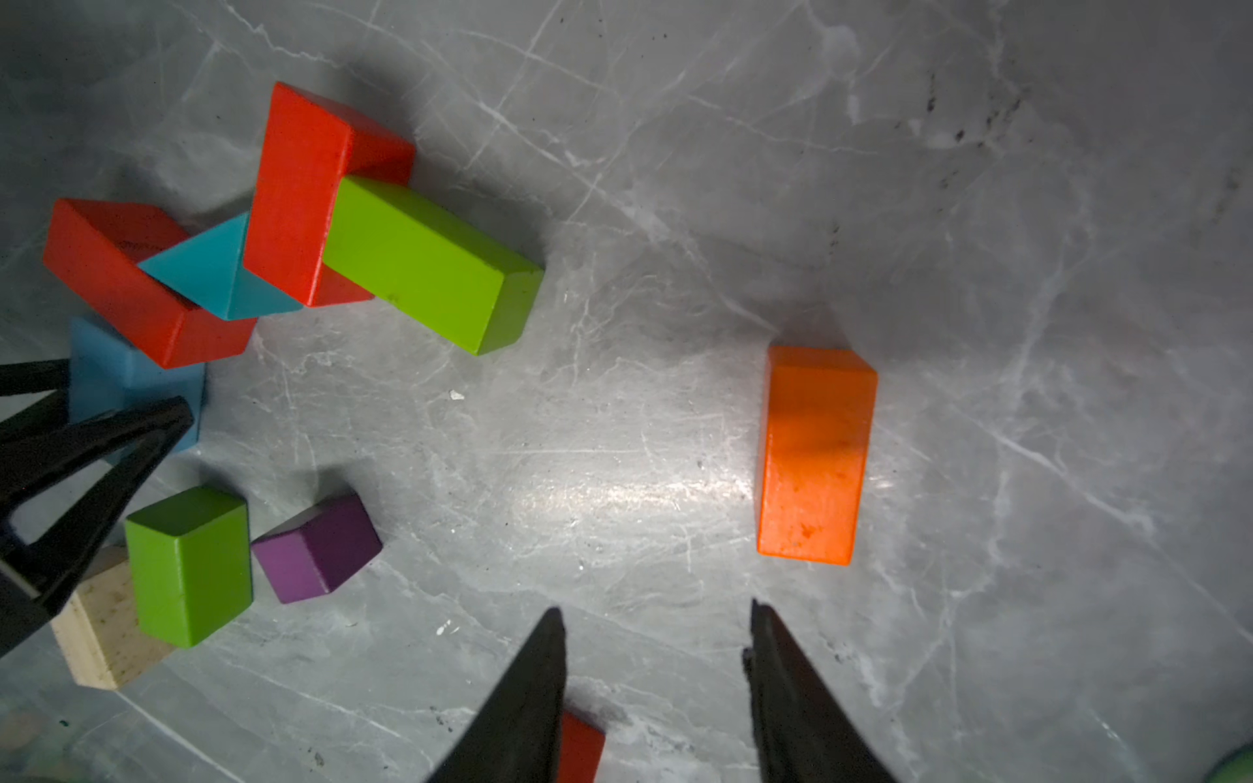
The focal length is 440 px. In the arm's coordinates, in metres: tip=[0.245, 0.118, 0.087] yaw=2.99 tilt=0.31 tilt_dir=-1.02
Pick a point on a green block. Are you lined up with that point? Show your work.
Green block: at (402, 246)
Going straight down, the gripper lands at: (682, 472)
Gap right in the picture: about -0.089 m
Gap up in the picture: about 0.078 m
Picture right, in the arm's axes = (cos(yaw), sin(yaw)) = (cos(2.99), sin(2.99)) = (-0.989, 0.151)
Picture up, in the arm's axes = (-sin(yaw), cos(yaw)) = (-0.151, -0.989)
Move = gap right * picture right + gap up * picture up = -0.089 * (-0.989, 0.151) + 0.078 * (-0.151, -0.989) = (0.076, -0.091) m
Target = tip + move = (0.245, 0.118) + (0.076, -0.091) = (0.321, 0.027) m
Distance to move = sqrt(0.076^2 + (-0.091)^2) = 0.119 m
Lined up (within 0.02 m)? 0.119 >= 0.02, so no
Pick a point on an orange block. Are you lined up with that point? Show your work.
Orange block: at (819, 384)
Going straight down, the gripper lands at: (682, 472)
Gap right in the picture: about 0.042 m
Gap up in the picture: about 0.042 m
Picture right, in the arm's axes = (cos(yaw), sin(yaw)) = (cos(2.99), sin(2.99)) = (-0.989, 0.151)
Picture up, in the arm's axes = (-sin(yaw), cos(yaw)) = (-0.151, -0.989)
Move = gap right * picture right + gap up * picture up = 0.042 * (-0.989, 0.151) + 0.042 * (-0.151, -0.989) = (-0.048, -0.035) m
Target = tip + move = (0.245, 0.118) + (-0.048, -0.035) = (0.197, 0.083) m
Distance to move = sqrt((-0.048)^2 + (-0.035)^2) = 0.059 m
Lined up (within 0.02 m)? 0.059 >= 0.02, so no
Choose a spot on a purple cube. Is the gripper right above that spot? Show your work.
Purple cube: at (319, 547)
Going straight down, the gripper lands at: (682, 472)
Gap right in the picture: about -0.151 m
Gap up in the picture: about -0.035 m
Picture right, in the arm's axes = (cos(yaw), sin(yaw)) = (cos(2.99), sin(2.99)) = (-0.989, 0.151)
Picture up, in the arm's axes = (-sin(yaw), cos(yaw)) = (-0.151, -0.989)
Move = gap right * picture right + gap up * picture up = -0.151 * (-0.989, 0.151) + (-0.035) * (-0.151, -0.989) = (0.155, 0.012) m
Target = tip + move = (0.245, 0.118) + (0.155, 0.012) = (0.400, 0.130) m
Distance to move = sqrt(0.155^2 + 0.012^2) = 0.155 m
Lined up (within 0.02 m)? 0.155 >= 0.02, so no
